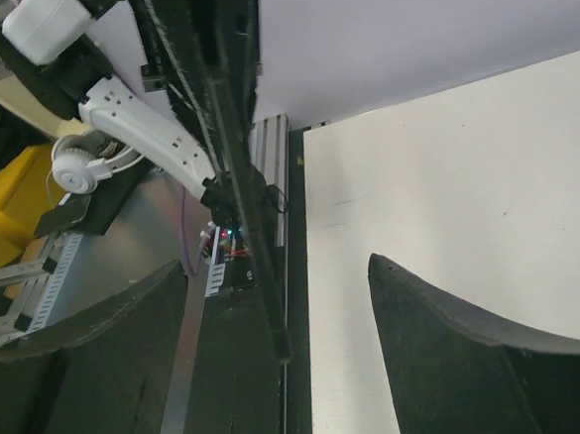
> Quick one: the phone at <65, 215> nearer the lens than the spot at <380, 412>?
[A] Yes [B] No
[B] No
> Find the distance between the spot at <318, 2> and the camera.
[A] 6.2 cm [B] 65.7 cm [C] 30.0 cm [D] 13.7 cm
[B] 65.7 cm
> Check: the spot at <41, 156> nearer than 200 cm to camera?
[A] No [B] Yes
[A] No
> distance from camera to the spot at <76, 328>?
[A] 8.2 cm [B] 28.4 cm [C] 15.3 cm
[A] 8.2 cm
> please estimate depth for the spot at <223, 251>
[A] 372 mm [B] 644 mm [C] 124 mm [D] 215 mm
[B] 644 mm
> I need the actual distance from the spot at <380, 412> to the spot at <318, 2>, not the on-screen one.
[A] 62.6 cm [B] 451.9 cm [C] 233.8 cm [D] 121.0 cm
[A] 62.6 cm
